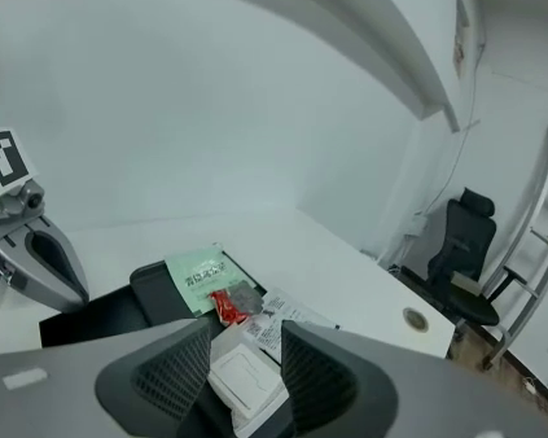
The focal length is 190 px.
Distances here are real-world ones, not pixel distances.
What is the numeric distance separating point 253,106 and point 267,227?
0.330m

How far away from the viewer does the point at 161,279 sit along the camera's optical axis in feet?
0.712

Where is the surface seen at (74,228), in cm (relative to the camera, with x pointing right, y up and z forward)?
(-46.4, -2.0, 32.3)

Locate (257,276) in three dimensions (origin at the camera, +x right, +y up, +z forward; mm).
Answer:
(-32, -113, 373)

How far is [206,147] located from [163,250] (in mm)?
267

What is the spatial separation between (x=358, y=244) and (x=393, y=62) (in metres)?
1.079

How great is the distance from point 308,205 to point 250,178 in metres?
0.311

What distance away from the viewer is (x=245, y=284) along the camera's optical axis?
235 mm

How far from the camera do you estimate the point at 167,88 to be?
334 millimetres

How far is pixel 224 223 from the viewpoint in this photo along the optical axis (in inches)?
20.48

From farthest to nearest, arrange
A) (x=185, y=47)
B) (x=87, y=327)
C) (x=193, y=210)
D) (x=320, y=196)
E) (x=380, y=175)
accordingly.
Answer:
(x=380, y=175)
(x=320, y=196)
(x=193, y=210)
(x=185, y=47)
(x=87, y=327)

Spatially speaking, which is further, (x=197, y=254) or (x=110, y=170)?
(x=110, y=170)

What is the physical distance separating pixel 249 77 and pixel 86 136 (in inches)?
15.62

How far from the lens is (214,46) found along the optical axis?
0.342 meters

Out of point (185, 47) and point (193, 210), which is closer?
point (185, 47)

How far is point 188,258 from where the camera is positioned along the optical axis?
0.246 meters

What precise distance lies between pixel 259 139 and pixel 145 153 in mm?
299

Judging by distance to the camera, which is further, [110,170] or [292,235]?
[292,235]

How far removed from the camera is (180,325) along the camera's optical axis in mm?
79

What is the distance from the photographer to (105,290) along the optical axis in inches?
9.41

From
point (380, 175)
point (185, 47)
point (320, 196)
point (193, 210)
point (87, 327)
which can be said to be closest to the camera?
point (87, 327)

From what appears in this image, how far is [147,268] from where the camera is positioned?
0.211m

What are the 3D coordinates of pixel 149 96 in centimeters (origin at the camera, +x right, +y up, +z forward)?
(-25.2, 26.0, 32.1)
